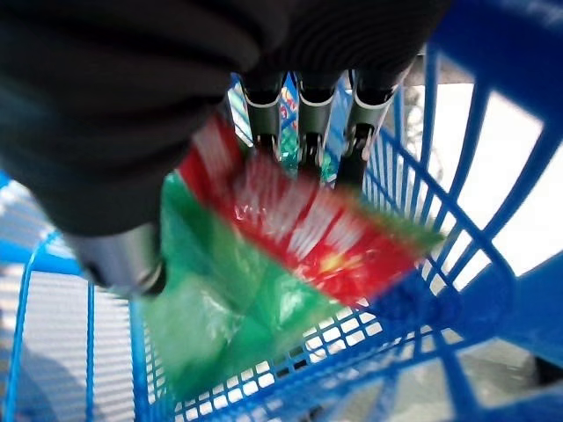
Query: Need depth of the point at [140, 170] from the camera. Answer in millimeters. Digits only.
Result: 72
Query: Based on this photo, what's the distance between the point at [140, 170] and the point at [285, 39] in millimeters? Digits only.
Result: 48
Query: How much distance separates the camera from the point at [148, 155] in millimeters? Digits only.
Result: 66
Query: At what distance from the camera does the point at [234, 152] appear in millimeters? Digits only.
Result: 150
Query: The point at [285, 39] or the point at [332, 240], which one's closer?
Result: point at [285, 39]
